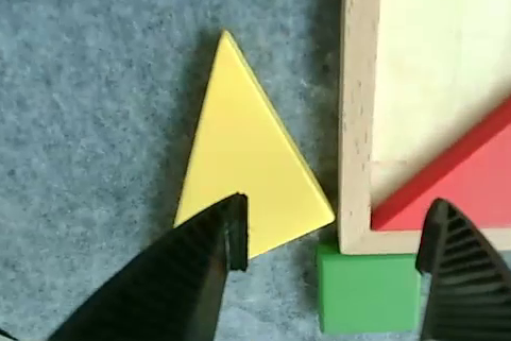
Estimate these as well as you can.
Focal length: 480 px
Suppose the robot is aiming for the green square at pixel 368,292 but is positioned above the yellow triangle at pixel 244,152 by mistake. To fix this, should it move right or left?
=> Right.
Wedging a spacer between the yellow triangle at pixel 244,152 and the green square at pixel 368,292, should it be placed just right or left of the yellow triangle at pixel 244,152 in the image?
=> Right.
Reading the image line by line, starting at the top like a page of text, which of the yellow triangle at pixel 244,152 or the green square at pixel 368,292 comes earlier?
=> The yellow triangle.
